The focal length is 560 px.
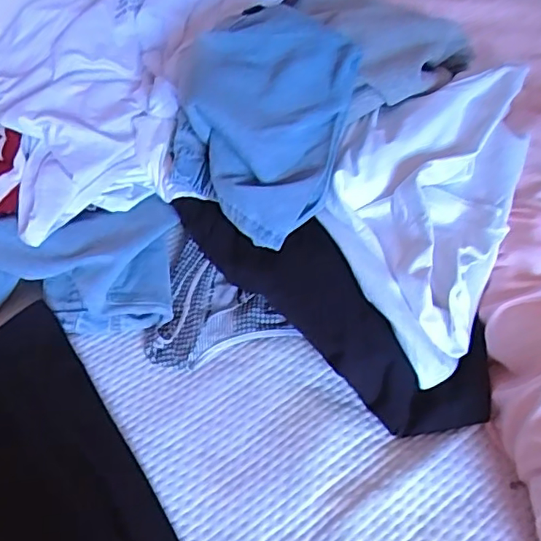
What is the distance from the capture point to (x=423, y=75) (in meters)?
0.614

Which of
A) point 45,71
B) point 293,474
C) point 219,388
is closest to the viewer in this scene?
point 293,474

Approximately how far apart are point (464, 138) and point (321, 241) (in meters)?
0.185

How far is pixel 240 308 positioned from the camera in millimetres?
601

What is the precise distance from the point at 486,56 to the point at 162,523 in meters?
0.633

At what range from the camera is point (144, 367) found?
568mm

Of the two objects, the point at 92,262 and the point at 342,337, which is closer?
the point at 342,337

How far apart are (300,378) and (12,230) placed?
13.62 inches

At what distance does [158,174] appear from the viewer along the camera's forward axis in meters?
0.638

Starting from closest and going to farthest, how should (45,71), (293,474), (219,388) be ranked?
(293,474) → (219,388) → (45,71)

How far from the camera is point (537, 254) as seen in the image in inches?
20.37

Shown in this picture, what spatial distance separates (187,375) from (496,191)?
0.352 m

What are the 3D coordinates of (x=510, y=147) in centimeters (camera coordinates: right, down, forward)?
(23.6, -12.0, 55.6)

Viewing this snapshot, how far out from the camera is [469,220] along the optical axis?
0.544 metres

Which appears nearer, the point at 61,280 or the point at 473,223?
the point at 473,223

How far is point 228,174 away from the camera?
0.549 m

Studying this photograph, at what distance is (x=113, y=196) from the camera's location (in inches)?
24.43

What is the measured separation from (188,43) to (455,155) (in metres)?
0.327

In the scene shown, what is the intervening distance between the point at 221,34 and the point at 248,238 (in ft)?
0.731

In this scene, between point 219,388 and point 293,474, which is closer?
point 293,474

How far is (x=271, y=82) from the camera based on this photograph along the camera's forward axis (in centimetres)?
56.4

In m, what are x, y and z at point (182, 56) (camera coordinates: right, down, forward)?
(-0.100, -0.244, 0.643)

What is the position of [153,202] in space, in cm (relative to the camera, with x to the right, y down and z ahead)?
(-13.3, -7.8, 64.1)
